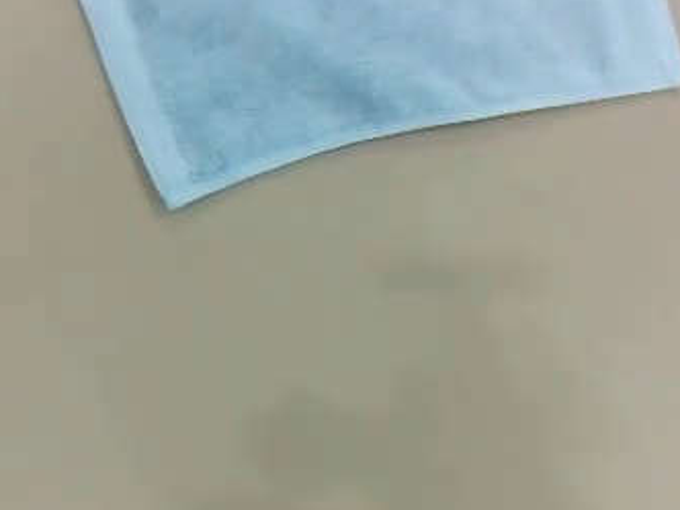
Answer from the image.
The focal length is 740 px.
### What's the z-distance of the spot at (642,207) from the camera (metres)? Answer in JSON.
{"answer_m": 0.439}

### What's the z-distance of the spot at (308,33) from the camera (metres)? Answer in JSON.
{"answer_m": 0.369}

### What's the z-distance of the spot at (672,494) from the camera (metres)? Answer in JSON.
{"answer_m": 0.467}

### What's the z-distance of the spot at (574,261) from the camera (metres)? Answer in JSON.
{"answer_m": 0.425}

### What's the z-distance of the spot at (402,230) from the camera (metres)? Answer in JSON.
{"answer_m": 0.391}

